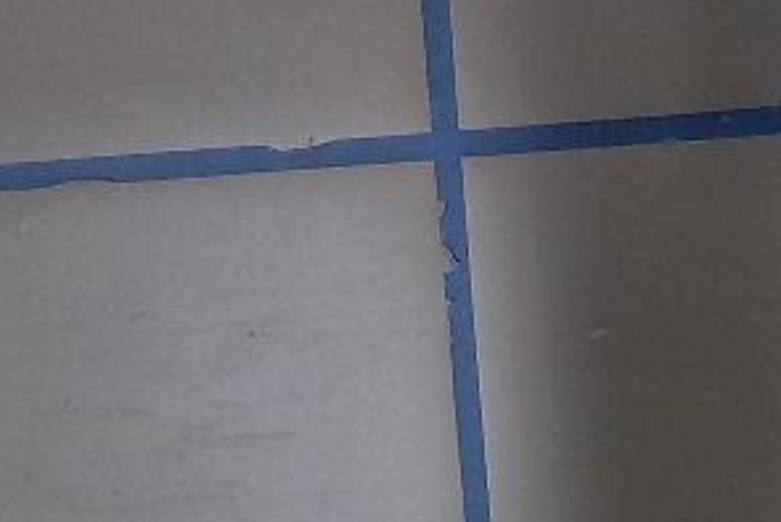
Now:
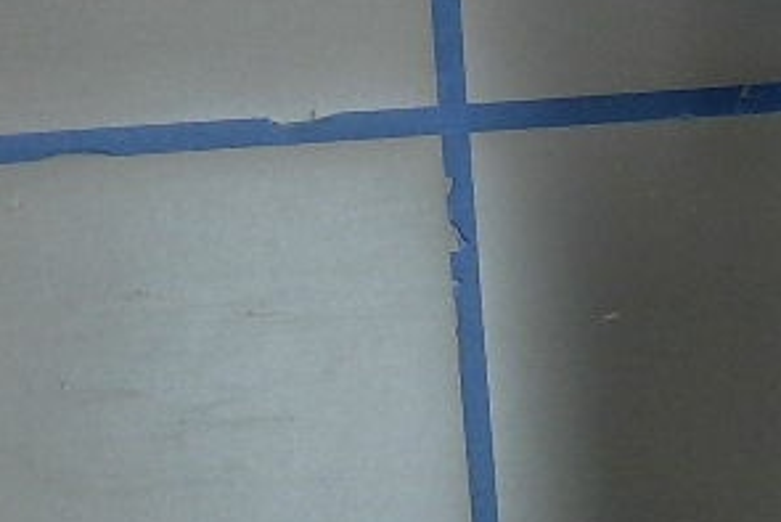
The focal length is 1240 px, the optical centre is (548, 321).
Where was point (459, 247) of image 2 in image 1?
[451, 268]
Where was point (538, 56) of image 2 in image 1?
[527, 85]
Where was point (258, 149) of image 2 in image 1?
[258, 175]
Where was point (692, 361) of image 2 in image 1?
[678, 377]
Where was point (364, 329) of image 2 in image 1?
[360, 348]
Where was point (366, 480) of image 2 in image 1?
[363, 495]
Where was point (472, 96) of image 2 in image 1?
[464, 123]
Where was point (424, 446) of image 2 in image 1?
[420, 461]
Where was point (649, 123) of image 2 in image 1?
[634, 147]
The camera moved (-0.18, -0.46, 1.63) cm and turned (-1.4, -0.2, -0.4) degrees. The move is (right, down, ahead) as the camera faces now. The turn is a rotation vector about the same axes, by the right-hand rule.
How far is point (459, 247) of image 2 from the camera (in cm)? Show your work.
Same point in image 1: (451, 268)
Lens distortion: small
With the camera's turn undone = (451, 268) rotated by (1.4, 0.2, 0.4) degrees = (456, 237)
Parallax in y = 237 - 247 = -10 px
Pixels from centre = 237 - 321 = -84 px
Depth = (focal length · move down - pixels from centre · move ahead) / parallax = (1240 · (-0.46) - (-84) · 1.63) / (-10) = (-570.4 - (-136.92)) / (-10) = -433.48 / (-10) = 43.3 cm
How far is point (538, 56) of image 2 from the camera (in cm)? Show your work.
Same point in image 1: (527, 85)
Lens distortion: small
With the camera's turn undone = (527, 85) rotated by (1.4, 0.2, 0.4) degrees = (533, 53)
Parallax in x = 533 - 538 = -5 px, too small to triangulate
Depth ≈ 42.4 cm
